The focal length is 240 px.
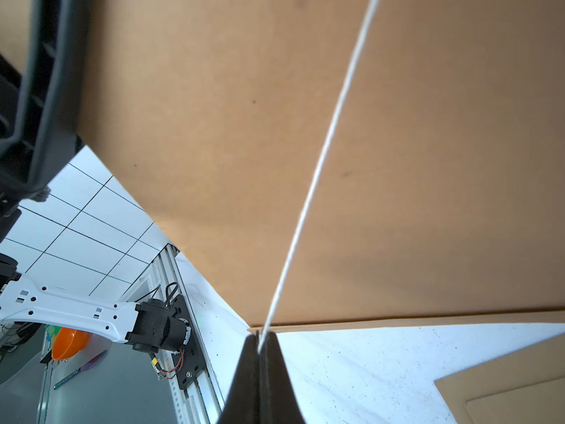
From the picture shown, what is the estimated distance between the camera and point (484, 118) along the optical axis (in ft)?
0.243

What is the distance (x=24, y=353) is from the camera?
112.0 cm

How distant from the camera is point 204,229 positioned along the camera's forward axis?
11.1 cm

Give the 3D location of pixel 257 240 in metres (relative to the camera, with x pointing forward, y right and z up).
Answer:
(0.113, -0.013, -0.013)

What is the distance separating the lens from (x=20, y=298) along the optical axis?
0.312 m

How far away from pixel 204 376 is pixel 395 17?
0.576 m

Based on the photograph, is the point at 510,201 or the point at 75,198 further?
the point at 75,198

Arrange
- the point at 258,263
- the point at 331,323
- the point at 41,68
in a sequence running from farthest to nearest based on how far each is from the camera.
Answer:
the point at 331,323 → the point at 258,263 → the point at 41,68

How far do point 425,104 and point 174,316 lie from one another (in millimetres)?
648

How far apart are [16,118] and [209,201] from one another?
0.066 meters

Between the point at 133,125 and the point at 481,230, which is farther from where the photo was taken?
the point at 481,230

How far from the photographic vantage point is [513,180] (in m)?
0.086

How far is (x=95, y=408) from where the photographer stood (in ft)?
1.818

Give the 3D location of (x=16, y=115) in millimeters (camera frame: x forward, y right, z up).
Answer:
(69, -88, 30)

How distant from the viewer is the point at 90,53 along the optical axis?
61mm

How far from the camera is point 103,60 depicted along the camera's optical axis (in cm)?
6.2

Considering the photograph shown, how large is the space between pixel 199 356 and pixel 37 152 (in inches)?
20.72

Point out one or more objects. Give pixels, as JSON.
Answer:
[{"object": "white string", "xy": [314, 182]}]
